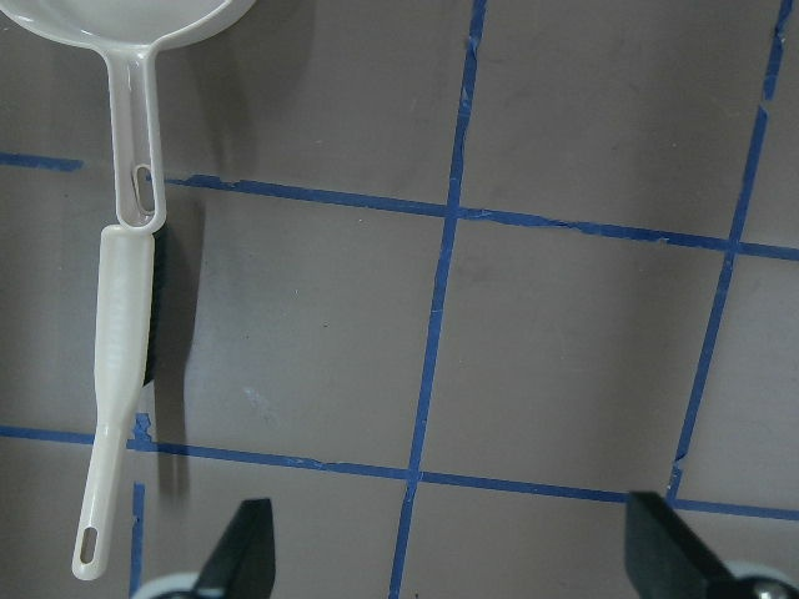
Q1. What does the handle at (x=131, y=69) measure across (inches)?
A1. approximately 1.1 in

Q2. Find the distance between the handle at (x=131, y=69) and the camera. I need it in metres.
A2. approximately 0.379 m

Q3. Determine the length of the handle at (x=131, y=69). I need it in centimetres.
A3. approximately 12.4 cm

